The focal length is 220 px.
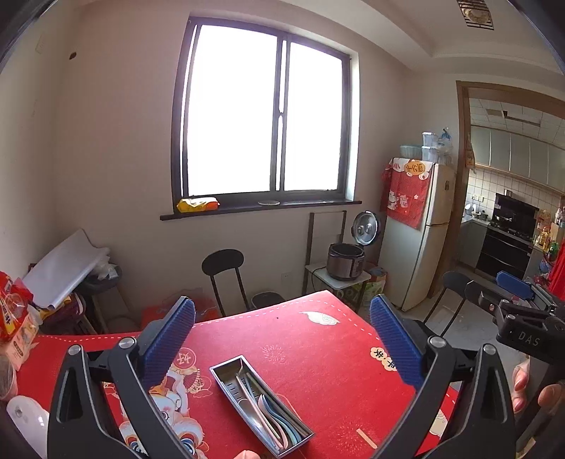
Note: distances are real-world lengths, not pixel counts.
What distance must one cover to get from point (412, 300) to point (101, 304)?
251.9 cm

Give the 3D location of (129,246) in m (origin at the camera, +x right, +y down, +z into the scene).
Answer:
(-0.910, 0.069, 1.080)

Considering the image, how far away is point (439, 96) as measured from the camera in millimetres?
1412

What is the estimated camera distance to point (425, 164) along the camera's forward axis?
1.392 m

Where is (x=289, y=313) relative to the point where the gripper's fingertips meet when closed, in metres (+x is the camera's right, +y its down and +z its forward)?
(0.032, 0.243, 0.605)

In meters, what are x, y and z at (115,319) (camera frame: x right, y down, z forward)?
(-1.071, 0.547, 1.026)

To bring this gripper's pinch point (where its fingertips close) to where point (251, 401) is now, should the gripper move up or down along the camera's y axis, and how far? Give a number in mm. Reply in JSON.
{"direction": "down", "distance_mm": 340}

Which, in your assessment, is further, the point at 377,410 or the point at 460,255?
the point at 460,255

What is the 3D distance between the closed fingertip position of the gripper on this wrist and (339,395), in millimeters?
485

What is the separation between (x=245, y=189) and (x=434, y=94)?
2.138m

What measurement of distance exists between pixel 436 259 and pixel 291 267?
1439 mm

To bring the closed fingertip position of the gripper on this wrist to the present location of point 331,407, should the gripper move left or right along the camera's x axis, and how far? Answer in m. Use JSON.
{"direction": "right", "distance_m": 0.119}

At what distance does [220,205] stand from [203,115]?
610 millimetres

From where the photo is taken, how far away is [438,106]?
1.461 metres

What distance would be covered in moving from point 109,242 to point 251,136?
116.1 cm

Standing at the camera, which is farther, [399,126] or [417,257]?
[399,126]

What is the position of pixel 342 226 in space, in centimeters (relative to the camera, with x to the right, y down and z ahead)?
(52.2, -7.7, 181.1)

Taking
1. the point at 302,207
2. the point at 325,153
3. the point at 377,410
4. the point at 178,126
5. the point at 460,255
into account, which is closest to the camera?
the point at 377,410

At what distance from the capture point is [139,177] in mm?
1012

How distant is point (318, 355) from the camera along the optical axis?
0.552m

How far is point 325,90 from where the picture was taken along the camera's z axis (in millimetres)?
1498

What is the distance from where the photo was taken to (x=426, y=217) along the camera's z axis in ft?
4.836

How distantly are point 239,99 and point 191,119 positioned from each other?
35.0 cm

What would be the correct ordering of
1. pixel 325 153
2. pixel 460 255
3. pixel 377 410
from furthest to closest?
pixel 460 255
pixel 325 153
pixel 377 410

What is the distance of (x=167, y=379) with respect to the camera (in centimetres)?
41.8

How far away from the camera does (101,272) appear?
826 millimetres

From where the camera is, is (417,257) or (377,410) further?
(417,257)
